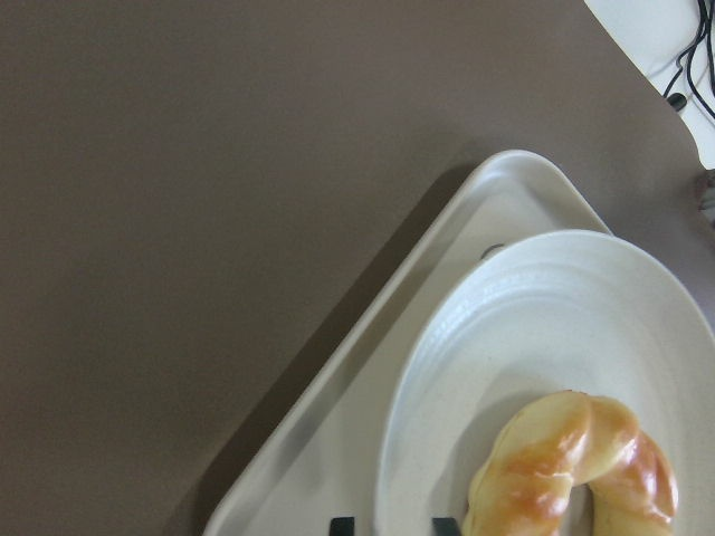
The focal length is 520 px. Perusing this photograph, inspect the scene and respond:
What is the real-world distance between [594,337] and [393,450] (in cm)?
12.4

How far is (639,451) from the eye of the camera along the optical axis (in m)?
0.210

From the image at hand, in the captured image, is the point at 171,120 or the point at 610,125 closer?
the point at 171,120

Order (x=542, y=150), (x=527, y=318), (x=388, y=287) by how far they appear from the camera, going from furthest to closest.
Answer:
(x=542, y=150), (x=527, y=318), (x=388, y=287)

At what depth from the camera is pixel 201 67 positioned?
0.604 feet

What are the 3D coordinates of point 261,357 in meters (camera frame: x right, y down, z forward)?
(-0.033, 0.030, 0.180)

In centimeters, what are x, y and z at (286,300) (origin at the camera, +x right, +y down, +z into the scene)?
(-2.6, 1.1, 18.7)

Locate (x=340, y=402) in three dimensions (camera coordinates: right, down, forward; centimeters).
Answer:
(-0.7, 4.8, 19.2)

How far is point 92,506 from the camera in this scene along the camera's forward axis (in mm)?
152

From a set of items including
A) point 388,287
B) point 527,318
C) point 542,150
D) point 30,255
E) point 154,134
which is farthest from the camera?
point 542,150

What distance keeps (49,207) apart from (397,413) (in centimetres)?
13.6

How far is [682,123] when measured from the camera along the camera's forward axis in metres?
0.314

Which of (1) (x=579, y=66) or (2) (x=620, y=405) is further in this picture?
(1) (x=579, y=66)

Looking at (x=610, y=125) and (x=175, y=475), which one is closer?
(x=175, y=475)

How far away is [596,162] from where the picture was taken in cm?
27.4

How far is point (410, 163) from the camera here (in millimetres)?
220

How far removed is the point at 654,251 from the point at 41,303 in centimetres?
29.0

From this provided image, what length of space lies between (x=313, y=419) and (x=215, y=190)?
8.8cm

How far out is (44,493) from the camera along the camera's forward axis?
147mm

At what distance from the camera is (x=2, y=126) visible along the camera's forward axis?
154 millimetres

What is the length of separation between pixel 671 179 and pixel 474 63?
0.148m

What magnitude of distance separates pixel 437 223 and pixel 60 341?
14.3cm

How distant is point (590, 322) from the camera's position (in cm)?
25.3
